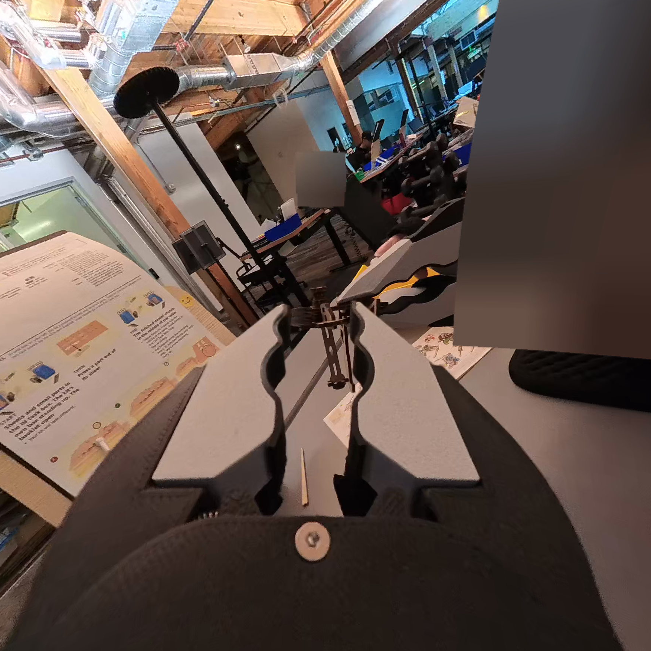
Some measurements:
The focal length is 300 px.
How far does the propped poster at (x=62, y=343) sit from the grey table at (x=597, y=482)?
64.6 centimeters
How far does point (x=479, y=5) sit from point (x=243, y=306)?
632.0 centimeters
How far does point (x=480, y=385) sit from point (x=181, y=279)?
508.1 centimeters
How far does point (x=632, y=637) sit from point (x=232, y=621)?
32.7 centimeters
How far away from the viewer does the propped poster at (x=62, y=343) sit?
41.0 centimeters
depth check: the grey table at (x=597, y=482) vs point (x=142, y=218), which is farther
point (x=142, y=218)
